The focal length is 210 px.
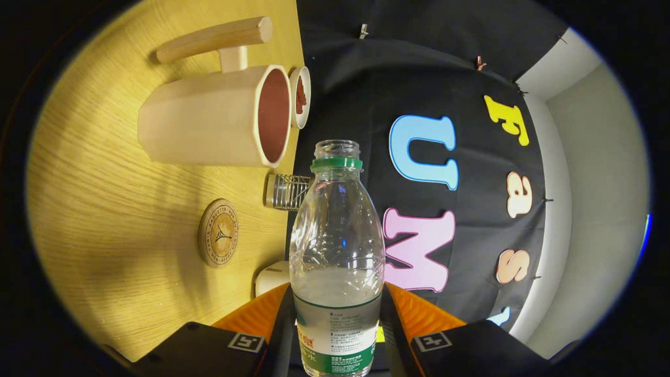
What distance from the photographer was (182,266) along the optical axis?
0.162m

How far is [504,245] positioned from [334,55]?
1.326m

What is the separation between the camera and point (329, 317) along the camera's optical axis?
9.2cm

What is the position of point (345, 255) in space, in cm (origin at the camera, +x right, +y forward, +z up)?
(0.5, 9.9, -3.7)

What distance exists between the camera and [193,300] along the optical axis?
16.4 cm

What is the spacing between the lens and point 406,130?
2.586 feet

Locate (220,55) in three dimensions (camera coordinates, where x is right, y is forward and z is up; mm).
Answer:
(-63, 83, 84)

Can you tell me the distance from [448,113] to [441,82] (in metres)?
0.241

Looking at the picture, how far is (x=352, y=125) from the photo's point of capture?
0.790m

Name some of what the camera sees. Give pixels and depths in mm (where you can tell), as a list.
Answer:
- wire holder (287, 192)
- small white dish (300, 97)
- round wooden coaster (218, 233): 235 mm
- wooden table (112, 226)
- cream cup (213, 118): 95 mm
- clear plastic bottle (336, 259)

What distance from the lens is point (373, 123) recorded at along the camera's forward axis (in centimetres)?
79.3

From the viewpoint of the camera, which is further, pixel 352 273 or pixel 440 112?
pixel 440 112

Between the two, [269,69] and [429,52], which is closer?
[269,69]

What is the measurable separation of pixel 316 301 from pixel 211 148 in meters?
0.112

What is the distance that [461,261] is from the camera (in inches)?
27.38

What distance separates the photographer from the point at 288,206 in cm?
43.4

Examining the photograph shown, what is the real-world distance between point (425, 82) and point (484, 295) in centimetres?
119.7

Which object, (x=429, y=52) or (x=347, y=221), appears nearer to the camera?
(x=347, y=221)
